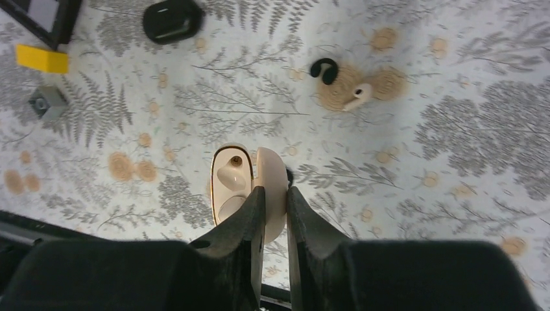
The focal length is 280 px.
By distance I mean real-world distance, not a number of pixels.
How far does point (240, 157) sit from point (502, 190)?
0.238 meters

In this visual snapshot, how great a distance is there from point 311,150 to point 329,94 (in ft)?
0.190

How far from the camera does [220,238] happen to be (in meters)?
0.080

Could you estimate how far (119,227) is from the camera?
1.269ft

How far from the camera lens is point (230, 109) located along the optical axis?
0.302m

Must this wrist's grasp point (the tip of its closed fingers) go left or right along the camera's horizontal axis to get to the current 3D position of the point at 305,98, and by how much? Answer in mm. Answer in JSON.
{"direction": "right", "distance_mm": 28}

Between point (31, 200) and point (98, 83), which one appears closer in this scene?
point (98, 83)

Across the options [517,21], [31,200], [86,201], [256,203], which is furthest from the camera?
[31,200]

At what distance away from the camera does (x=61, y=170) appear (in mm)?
395

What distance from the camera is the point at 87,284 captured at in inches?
1.22

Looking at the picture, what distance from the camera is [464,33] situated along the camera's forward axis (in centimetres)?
22.9

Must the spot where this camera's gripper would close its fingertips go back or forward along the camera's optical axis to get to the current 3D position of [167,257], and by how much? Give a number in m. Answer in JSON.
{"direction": "back", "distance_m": 0.117}

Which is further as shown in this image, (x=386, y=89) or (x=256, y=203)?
(x=386, y=89)

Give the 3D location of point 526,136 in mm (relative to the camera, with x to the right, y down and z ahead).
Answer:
(208, -19, 232)

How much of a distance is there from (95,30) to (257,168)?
31.7 cm

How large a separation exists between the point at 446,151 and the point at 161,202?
32.4 cm

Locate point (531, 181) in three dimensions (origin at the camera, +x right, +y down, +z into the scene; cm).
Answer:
(21.7, 1.9, 23.7)

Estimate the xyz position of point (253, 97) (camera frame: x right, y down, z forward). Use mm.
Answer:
(-25, -64, 292)

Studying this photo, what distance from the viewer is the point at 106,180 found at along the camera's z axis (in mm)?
375

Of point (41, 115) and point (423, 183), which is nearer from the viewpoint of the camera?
point (423, 183)

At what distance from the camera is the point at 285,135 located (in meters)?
0.291

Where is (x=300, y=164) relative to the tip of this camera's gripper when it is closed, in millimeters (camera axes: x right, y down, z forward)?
(25, -12, 144)

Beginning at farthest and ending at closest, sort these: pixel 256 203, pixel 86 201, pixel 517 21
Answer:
pixel 86 201 → pixel 517 21 → pixel 256 203

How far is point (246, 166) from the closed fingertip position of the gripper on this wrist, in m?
0.022

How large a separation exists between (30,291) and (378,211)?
283 mm

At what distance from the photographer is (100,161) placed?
0.371 meters

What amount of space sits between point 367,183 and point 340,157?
0.120ft
